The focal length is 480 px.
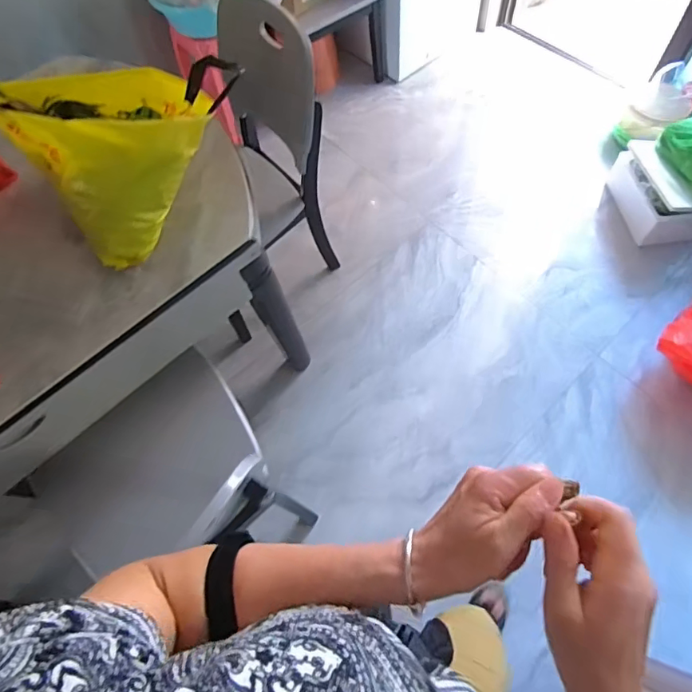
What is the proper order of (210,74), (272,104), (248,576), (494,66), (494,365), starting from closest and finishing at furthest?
(248,576)
(210,74)
(272,104)
(494,365)
(494,66)

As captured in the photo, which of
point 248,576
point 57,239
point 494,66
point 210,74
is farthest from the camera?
point 494,66

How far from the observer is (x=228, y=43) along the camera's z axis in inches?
47.53

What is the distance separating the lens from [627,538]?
315mm

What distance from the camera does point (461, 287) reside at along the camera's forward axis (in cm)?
164.1

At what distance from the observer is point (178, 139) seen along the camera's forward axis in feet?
2.549

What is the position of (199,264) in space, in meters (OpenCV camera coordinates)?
(-0.277, -0.160, 0.911)

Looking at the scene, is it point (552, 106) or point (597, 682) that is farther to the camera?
point (552, 106)

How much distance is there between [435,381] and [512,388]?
0.243 metres

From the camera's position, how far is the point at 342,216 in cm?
184.9

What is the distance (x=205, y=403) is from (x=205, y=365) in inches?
3.36

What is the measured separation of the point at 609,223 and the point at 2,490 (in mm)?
1907

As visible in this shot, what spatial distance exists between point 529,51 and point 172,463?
249.3 centimetres

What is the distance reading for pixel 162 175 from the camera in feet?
2.704

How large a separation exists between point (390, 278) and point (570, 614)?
1421 mm

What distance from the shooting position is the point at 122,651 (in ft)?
0.925

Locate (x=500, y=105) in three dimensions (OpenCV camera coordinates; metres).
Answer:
(0.841, -1.314, 2.428)

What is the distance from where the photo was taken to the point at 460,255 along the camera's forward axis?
1677mm

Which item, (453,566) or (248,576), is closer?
(453,566)

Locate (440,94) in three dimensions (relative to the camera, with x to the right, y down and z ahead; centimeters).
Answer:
(42.4, -113.7, 200.9)

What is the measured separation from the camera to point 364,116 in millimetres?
1999

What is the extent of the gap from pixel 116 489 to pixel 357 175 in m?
1.387
